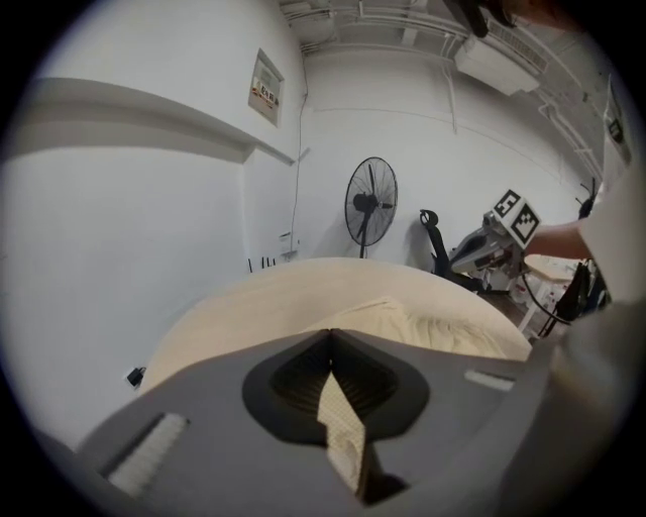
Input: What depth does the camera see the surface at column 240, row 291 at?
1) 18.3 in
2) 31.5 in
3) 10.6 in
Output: 1)
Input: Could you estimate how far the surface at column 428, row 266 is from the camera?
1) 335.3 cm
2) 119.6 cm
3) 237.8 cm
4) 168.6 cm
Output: 4)
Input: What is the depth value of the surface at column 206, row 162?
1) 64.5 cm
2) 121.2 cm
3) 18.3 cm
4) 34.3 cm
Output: 1)
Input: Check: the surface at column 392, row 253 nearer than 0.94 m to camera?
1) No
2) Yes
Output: 1)
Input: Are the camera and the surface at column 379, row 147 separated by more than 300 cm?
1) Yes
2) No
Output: 2)
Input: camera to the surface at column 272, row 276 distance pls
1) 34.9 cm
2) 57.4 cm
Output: 2)
